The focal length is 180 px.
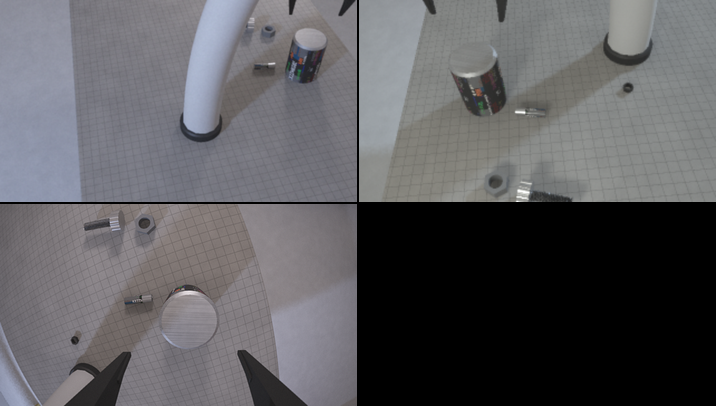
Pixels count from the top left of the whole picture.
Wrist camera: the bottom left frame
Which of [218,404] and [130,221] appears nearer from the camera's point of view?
[130,221]

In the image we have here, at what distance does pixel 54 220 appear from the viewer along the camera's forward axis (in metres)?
0.290

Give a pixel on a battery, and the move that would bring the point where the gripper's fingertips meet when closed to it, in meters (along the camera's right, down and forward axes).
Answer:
(138, 299), offset (-0.074, -0.051, 0.157)

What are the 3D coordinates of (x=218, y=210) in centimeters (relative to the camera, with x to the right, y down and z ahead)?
(7.1, -16.9, 28.6)

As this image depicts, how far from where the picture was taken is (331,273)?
1.058 meters

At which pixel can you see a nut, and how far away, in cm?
(142, 219), 28.2 cm

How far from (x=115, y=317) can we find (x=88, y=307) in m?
0.059

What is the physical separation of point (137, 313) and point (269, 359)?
0.944 ft

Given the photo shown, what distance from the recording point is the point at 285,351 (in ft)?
3.877

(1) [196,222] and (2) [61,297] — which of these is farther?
(2) [61,297]

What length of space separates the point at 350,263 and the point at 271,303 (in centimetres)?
95.9

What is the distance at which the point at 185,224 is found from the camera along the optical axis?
292mm

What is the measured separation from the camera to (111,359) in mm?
343

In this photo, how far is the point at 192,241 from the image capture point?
0.976 feet

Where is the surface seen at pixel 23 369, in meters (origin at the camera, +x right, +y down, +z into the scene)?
(-0.456, 0.189, 0.364)

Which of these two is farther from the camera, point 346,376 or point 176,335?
point 346,376

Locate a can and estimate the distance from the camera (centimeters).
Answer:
[188, 318], 20.9 centimeters

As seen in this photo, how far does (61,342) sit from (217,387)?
1.175 feet

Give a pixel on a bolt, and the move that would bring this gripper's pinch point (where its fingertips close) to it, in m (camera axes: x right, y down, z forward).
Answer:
(114, 222), offset (-0.110, -0.177, 0.113)

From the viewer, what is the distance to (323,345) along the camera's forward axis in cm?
117.1

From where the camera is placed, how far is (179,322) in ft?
0.690
